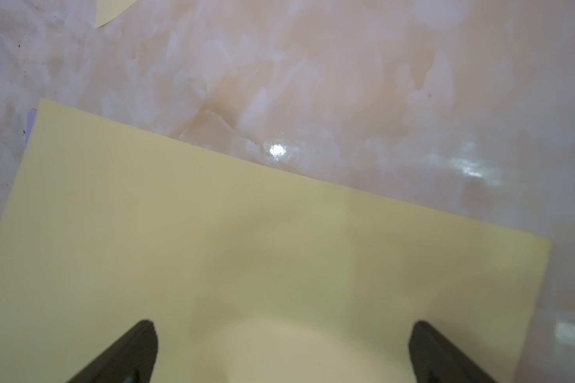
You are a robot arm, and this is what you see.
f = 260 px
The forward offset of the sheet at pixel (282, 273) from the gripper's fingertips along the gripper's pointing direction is 1.4 in.
